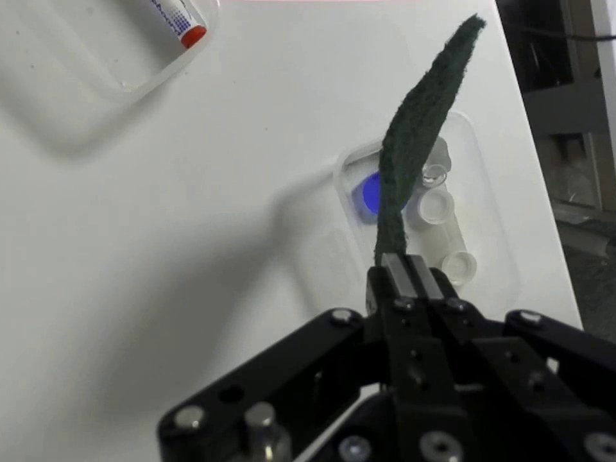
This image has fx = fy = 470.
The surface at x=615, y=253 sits 696 mm from the camera.
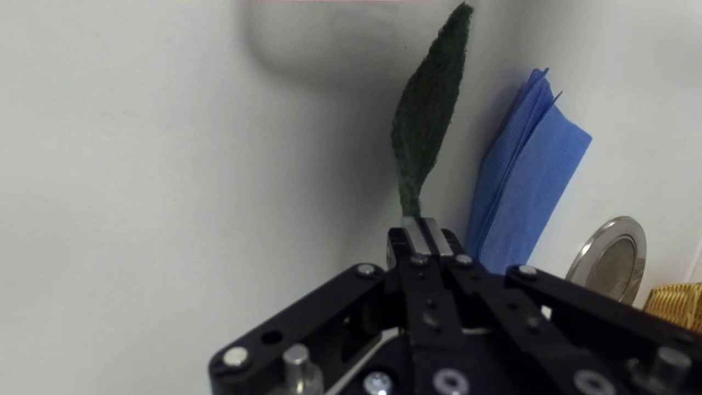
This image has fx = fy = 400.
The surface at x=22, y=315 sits 207 mm from the camera.
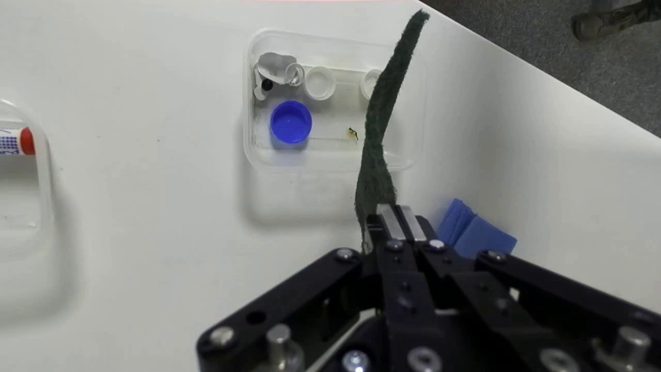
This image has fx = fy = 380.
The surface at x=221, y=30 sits 322 mm from the camera.
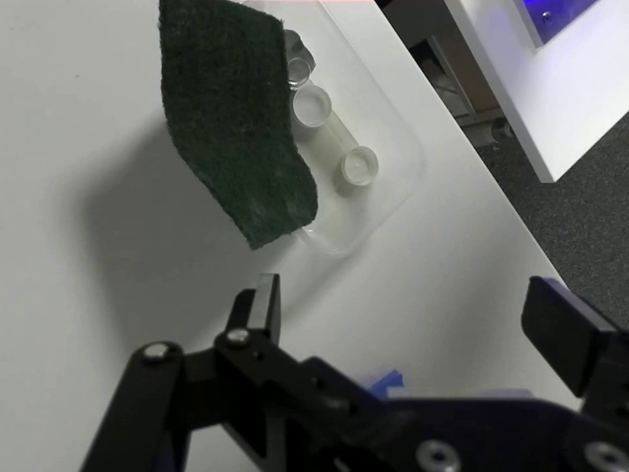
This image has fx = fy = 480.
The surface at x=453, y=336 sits 427 mm from the camera.
